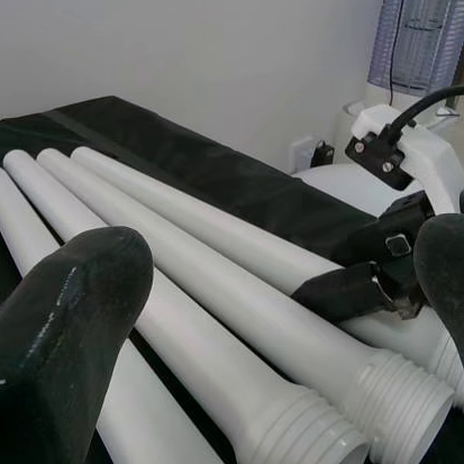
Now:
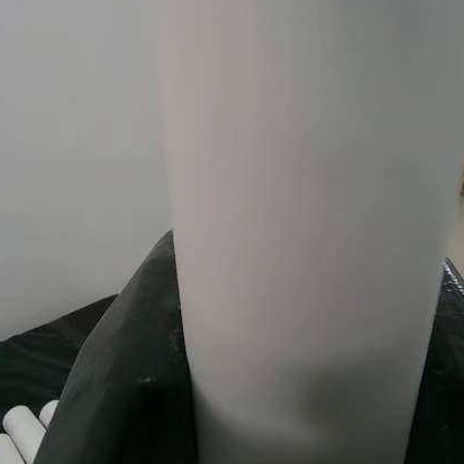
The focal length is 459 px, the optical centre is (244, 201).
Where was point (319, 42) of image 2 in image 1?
out of view
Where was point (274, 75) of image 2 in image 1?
out of view
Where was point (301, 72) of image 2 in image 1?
out of view
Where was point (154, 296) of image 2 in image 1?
on the gripper
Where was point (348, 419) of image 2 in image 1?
out of view
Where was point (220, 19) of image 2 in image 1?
out of view
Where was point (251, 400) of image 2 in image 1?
out of view
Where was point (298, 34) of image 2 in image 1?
out of view
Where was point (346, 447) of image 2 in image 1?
out of view
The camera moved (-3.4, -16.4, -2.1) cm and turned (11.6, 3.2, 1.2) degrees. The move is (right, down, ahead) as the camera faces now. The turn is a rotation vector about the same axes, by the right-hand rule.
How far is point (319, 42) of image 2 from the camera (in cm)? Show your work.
Match in image 1: out of view, so can't triangulate
Depth by eye ≈ 5.3 cm
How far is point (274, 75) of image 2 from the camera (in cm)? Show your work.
Match in image 1: out of view, so can't triangulate
Depth by eye ≈ 5.4 cm
